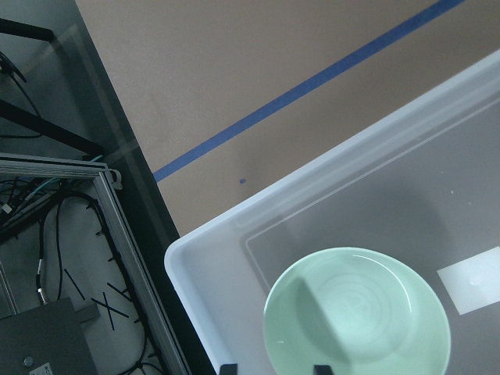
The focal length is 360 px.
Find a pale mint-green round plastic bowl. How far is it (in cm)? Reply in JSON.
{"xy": [356, 312], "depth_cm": 27.8}
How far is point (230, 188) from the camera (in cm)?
32.1
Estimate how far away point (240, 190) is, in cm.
31.8
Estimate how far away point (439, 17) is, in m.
0.27
